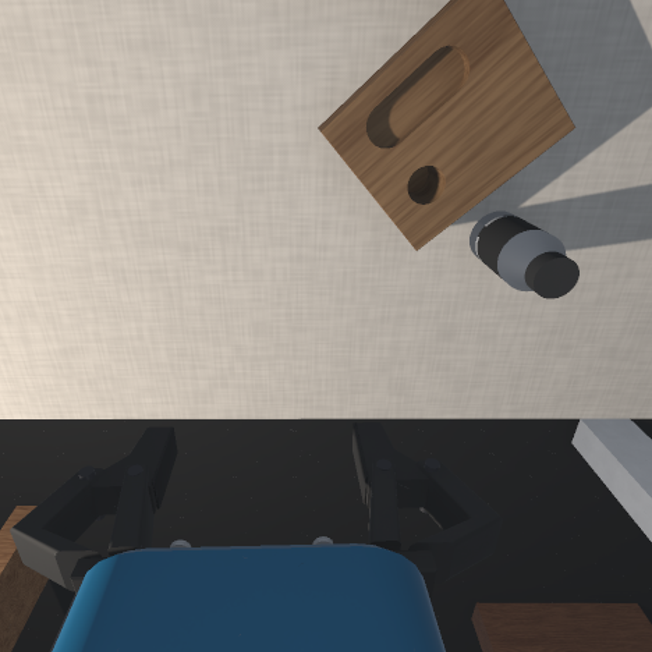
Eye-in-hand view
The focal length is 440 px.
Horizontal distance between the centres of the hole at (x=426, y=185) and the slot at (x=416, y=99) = 0.06 metres
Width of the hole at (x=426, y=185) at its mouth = 0.03 metres
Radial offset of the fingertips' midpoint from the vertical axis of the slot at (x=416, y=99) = 0.14 metres
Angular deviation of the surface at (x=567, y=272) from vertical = 90°
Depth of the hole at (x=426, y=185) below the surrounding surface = 0.05 metres
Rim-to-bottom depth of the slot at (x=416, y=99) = 0.01 metres
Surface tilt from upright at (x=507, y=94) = 90°
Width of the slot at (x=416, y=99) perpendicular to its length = 0.03 metres
